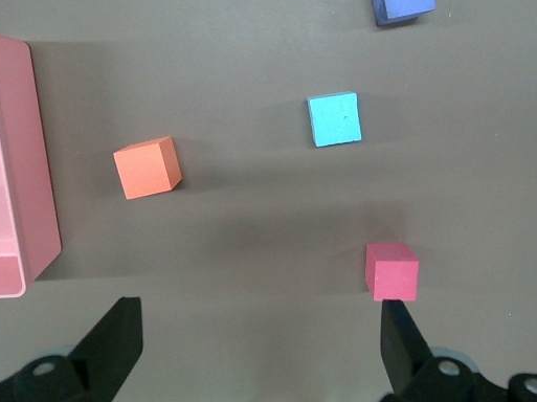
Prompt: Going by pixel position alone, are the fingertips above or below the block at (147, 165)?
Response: below

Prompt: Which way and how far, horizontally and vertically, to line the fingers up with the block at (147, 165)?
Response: left by 16.9 cm; up by 1.9 cm

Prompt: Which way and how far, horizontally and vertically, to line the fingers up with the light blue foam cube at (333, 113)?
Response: right by 6.4 cm; up by 8.4 cm

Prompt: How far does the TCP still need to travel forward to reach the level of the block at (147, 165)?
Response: around 34.7 cm

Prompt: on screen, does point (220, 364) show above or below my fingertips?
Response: below

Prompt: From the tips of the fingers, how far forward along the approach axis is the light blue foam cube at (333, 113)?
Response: around 34.5 cm

